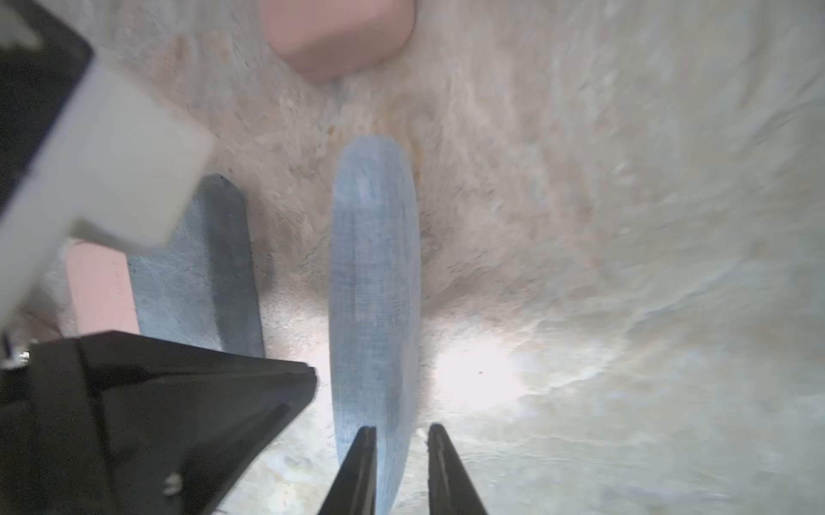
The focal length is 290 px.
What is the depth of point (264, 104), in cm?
17.8
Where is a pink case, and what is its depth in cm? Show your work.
Position in the image: (331, 38)
Opposite edges: (267, 40), (406, 40)
Span in the image = 406 - 267 = 139 px
Real span ~ 6.7 cm
Depth = focal length * real span / span in the image = 290 * 6.7 / 139 = 14.0 cm
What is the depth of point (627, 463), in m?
0.144
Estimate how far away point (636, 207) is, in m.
0.129
